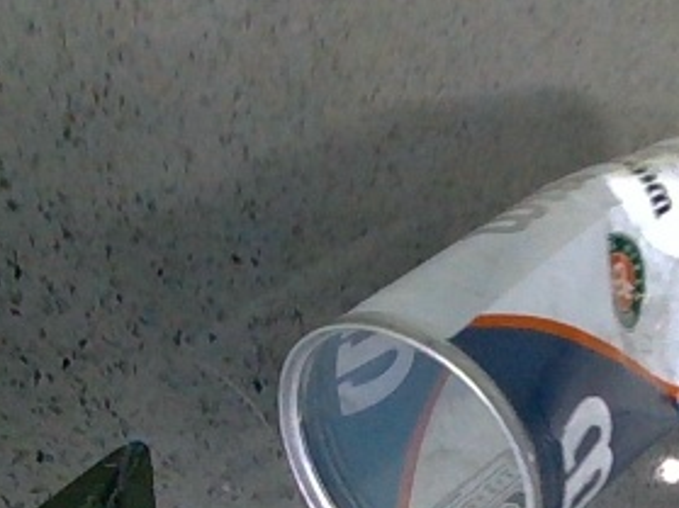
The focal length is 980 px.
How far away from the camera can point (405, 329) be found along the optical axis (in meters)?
0.214

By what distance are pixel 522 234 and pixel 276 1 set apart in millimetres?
101

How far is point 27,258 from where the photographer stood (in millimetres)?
221

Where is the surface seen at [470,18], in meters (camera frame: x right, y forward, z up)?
(0.047, 0.347, 0.084)

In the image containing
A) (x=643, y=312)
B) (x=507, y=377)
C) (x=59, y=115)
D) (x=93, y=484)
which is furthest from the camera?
(x=643, y=312)

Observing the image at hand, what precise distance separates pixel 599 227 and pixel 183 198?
0.109m

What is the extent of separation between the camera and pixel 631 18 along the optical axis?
430mm

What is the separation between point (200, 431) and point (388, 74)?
0.133m

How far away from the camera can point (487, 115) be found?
0.344 metres

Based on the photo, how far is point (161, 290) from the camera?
9.50 inches

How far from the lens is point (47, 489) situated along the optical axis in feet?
0.700

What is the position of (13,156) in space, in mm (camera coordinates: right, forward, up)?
(-71, 224, 21)

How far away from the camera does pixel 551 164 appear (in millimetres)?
365

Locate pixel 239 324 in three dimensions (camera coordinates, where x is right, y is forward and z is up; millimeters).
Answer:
(-25, 255, -18)

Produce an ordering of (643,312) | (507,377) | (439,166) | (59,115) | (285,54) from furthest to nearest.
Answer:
(439,166) → (285,54) → (643,312) → (59,115) → (507,377)

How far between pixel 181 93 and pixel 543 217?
9.9 centimetres

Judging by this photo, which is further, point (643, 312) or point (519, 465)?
point (643, 312)

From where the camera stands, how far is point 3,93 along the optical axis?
22.5 centimetres

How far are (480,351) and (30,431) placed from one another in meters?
0.098

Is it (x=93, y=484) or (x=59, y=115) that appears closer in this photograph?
(x=93, y=484)

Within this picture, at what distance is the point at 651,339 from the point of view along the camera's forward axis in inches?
10.06

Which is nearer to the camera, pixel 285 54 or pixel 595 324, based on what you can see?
pixel 595 324

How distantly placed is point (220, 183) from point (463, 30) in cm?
12.8
